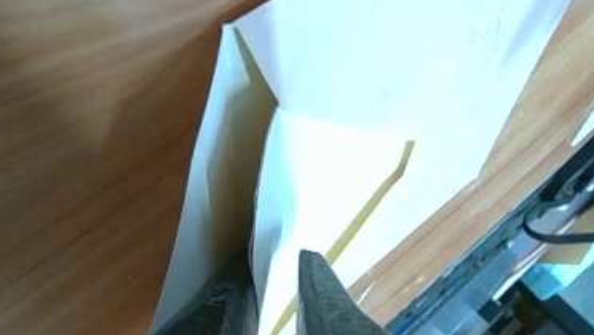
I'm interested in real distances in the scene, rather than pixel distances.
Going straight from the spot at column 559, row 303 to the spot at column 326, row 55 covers 185 inches.
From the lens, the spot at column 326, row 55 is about 4 inches away.
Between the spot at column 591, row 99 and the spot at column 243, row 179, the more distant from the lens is the spot at column 591, row 99.
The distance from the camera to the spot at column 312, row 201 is 6 inches.
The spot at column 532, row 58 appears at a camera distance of 8 inches.
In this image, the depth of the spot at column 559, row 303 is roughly 174 inches.
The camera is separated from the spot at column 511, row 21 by 7 inches.
